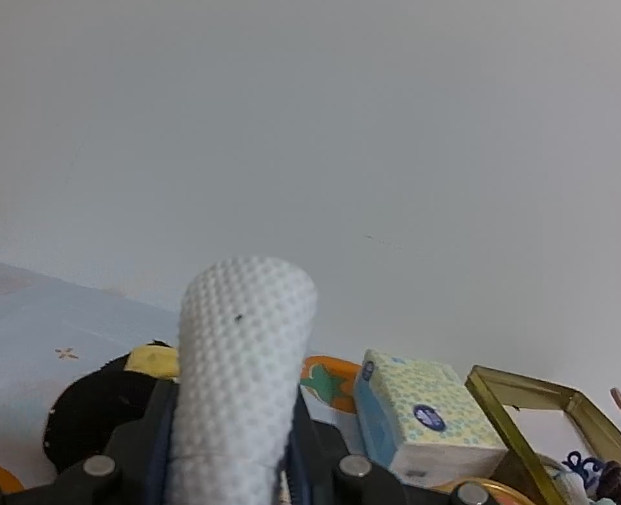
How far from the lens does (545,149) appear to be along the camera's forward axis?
1.296 feet

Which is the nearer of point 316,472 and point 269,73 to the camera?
point 316,472

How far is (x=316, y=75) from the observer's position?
1.241 ft

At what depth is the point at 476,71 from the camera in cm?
37.5

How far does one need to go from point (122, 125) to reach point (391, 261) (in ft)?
1.06

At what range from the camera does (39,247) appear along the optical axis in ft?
1.34

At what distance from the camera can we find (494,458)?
252 millimetres

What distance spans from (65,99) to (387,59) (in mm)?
353

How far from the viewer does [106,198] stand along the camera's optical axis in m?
0.40

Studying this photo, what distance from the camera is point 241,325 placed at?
0.10 m

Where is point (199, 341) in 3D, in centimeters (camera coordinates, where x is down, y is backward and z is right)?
(2.3, -9.9, -2.8)

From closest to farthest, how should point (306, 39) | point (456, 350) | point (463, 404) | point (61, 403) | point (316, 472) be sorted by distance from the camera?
point (316, 472)
point (61, 403)
point (463, 404)
point (306, 39)
point (456, 350)

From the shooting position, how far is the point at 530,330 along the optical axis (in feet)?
1.47

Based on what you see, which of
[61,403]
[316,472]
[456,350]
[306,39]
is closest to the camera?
[316,472]

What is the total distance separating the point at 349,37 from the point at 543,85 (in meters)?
0.23

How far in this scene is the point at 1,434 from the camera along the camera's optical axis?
17.6 centimetres

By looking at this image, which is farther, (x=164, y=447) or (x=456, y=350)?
(x=456, y=350)

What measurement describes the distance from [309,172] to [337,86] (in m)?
0.09

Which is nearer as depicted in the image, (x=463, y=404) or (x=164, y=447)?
(x=164, y=447)

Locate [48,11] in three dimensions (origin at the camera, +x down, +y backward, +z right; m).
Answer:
(-0.300, -0.339, -0.289)

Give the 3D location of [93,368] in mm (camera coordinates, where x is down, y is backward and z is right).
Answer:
(95, -285, -176)

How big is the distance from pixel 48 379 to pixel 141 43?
0.34 m

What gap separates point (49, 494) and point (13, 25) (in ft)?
1.76
